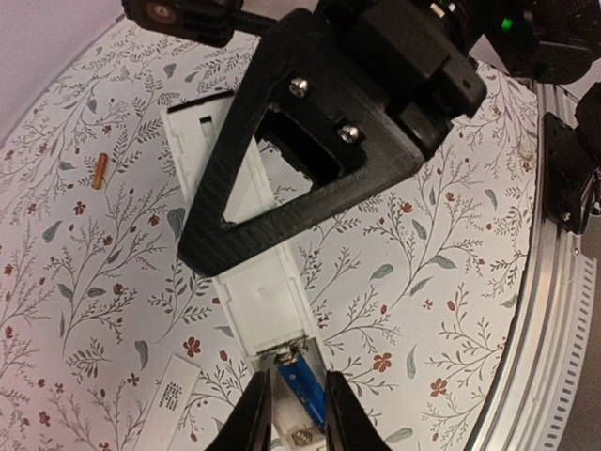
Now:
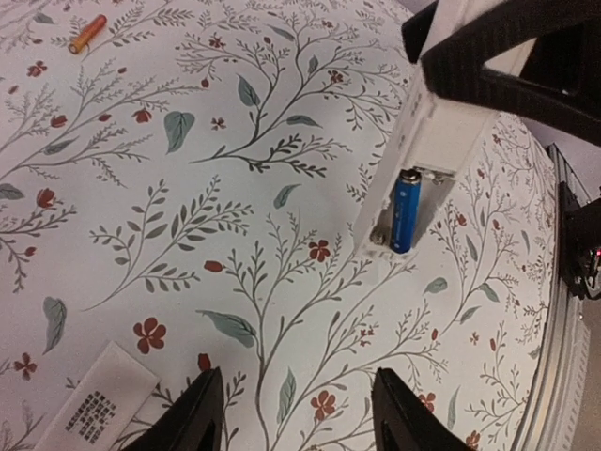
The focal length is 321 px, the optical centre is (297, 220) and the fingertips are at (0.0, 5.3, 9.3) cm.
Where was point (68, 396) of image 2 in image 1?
[157, 389]
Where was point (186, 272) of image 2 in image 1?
[203, 307]
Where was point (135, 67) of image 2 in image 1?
[138, 185]
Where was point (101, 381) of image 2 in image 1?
[172, 376]
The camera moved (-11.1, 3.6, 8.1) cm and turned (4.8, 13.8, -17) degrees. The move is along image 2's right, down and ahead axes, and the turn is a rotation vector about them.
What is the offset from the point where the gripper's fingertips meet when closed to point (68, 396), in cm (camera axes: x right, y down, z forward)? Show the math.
Match in image 1: (157, 389)
Lens distortion: large, but it mostly cancels out here
Without the rotation = (157, 389) rotated by (-4.8, -13.8, 17) degrees = (-20, 386)
Parallax in x = -20 - 68 = -88 px
Pixels from centre = -20 - 297 = -317 px
Depth = (focal length * move right - pixels from centre * move ahead) / parallax = (321 * (-11.1) - (-317) * 8.1) / (-88) = (-3563.1 - (-2567.7)) / (-88) = -995.4 / (-88) = 11.3 cm
Right of the camera ≈ -11.3 cm
Down from the camera ≈ 8.7 cm
From the fingertips = (right, down, depth) - fingertips = (-11.3, 8.7, 11.3) - (0.0, 5.3, 9.3) = (-11.3, 3.4, 2.0) cm
Would the fingertips close on that exact spot? no
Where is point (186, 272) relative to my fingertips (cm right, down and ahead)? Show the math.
Match in image 1: (203, 307)
Lens distortion: too large to triangulate
Depth ≈ 15.4 cm
Right of the camera ≈ -5.6 cm
Down from the camera ≈ 2.6 cm
From the fingertips = (right, down, depth) - fingertips = (-5.6, 2.6, 15.4) - (0.0, 5.3, 9.3) = (-5.6, -2.7, 6.1) cm
Would the fingertips close on that exact spot? no
